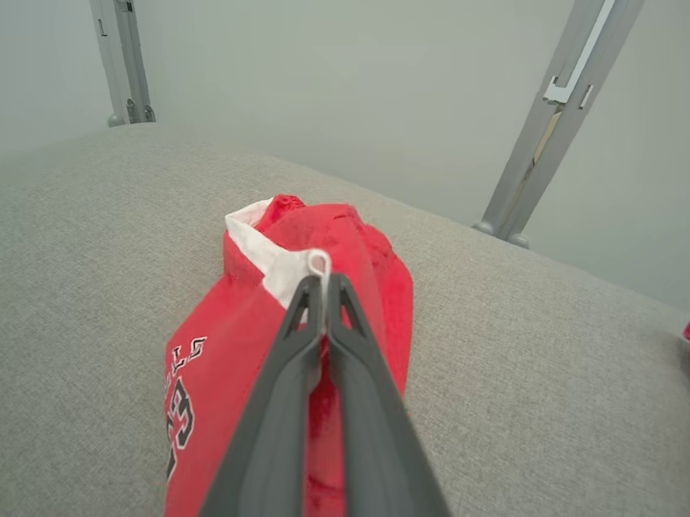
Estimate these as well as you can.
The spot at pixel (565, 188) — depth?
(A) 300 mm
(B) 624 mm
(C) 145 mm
(B)
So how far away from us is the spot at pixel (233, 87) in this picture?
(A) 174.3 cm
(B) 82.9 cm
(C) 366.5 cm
(B)
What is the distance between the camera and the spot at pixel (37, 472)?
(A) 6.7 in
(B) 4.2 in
(A)
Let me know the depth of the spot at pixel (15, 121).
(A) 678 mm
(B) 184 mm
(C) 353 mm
(A)
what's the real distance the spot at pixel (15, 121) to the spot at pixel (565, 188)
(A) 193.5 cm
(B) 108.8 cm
(B)
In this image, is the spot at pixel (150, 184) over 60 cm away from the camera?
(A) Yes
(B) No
(B)
